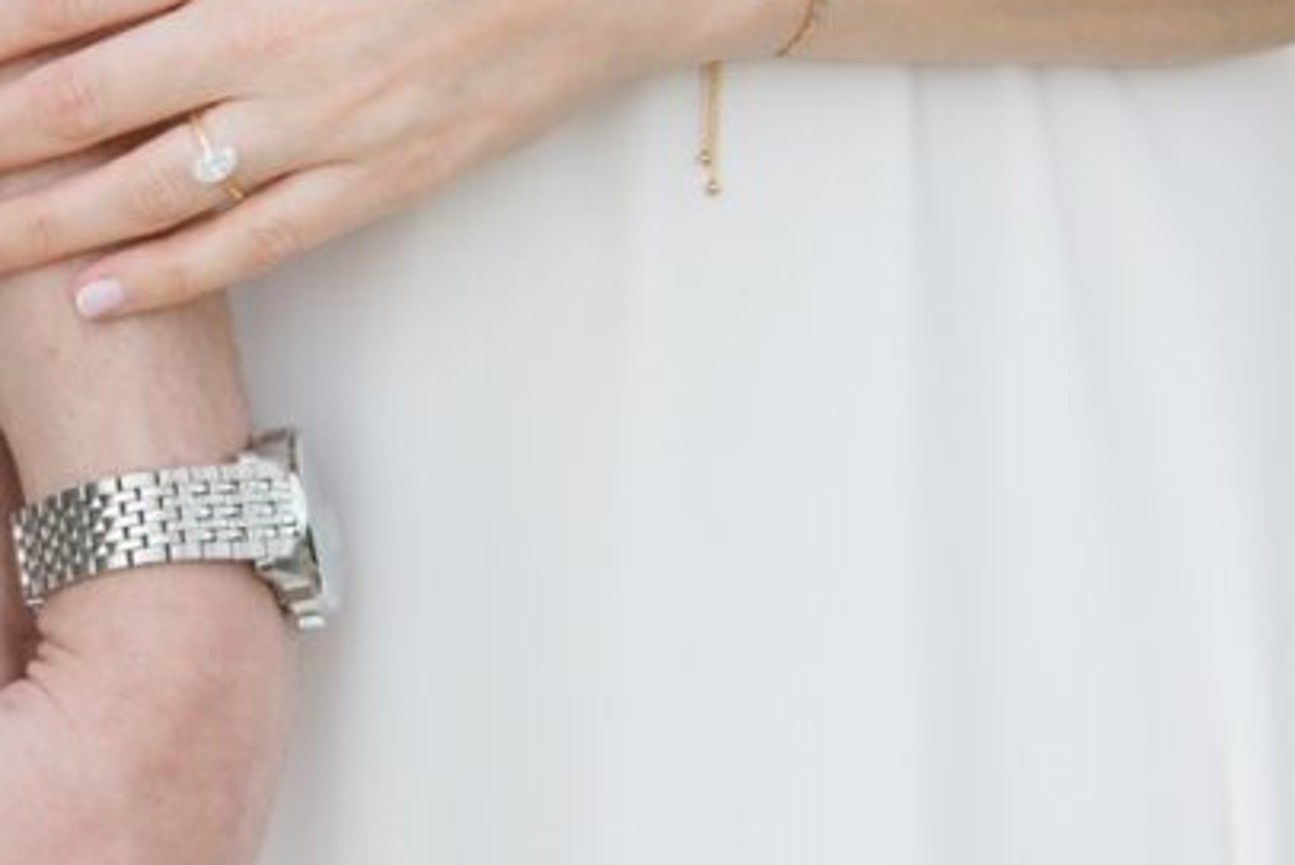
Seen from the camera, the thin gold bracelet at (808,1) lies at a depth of 91.1 cm.
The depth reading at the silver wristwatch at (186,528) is 90.6 cm.
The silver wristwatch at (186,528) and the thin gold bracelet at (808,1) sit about 14.7 cm from each other.
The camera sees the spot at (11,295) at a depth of 92.5 cm.
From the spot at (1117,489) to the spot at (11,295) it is 21.1 cm.
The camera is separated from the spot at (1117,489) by 94.2 cm.
